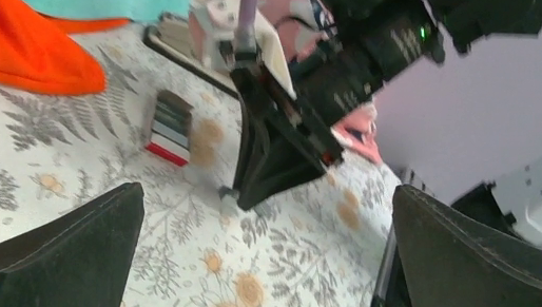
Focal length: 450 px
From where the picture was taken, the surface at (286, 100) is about 0.307 m away.
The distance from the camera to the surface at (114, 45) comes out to 0.439 m.
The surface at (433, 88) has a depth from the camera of 0.764 m.
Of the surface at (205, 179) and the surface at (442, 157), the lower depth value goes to the surface at (205, 179).
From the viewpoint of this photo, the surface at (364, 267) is 0.505 m away.
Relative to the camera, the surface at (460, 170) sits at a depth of 0.797 m.
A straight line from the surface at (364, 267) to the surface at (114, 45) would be 0.350 m long.
